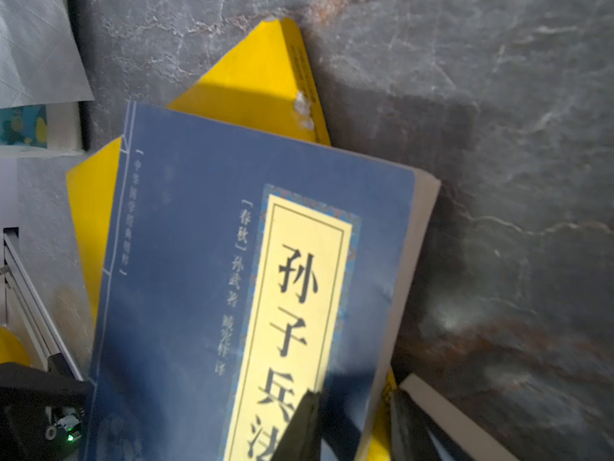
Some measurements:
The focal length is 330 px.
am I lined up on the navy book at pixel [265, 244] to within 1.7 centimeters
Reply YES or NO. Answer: NO
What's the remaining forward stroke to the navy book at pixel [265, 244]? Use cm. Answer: 2.7
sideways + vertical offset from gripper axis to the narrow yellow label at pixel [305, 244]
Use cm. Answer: 1.3 left / 3.9 up
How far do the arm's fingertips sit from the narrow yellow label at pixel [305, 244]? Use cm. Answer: 4.6
